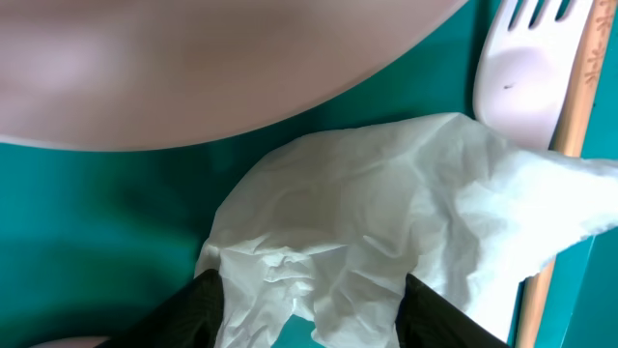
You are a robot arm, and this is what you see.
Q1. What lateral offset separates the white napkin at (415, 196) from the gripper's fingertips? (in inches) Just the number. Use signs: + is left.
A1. -1.2

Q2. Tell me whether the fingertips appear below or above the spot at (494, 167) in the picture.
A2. Below.

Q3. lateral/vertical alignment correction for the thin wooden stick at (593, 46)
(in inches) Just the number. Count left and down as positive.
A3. -2.8, -2.6

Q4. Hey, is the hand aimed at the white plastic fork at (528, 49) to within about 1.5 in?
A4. No.

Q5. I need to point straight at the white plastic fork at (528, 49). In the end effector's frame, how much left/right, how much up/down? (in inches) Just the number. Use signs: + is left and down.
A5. -2.2, -2.6

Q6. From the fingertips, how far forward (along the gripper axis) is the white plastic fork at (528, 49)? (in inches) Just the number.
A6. 0.5

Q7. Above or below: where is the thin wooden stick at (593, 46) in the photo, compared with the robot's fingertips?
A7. Above.

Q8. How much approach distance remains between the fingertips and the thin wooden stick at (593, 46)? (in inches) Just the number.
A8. 0.6

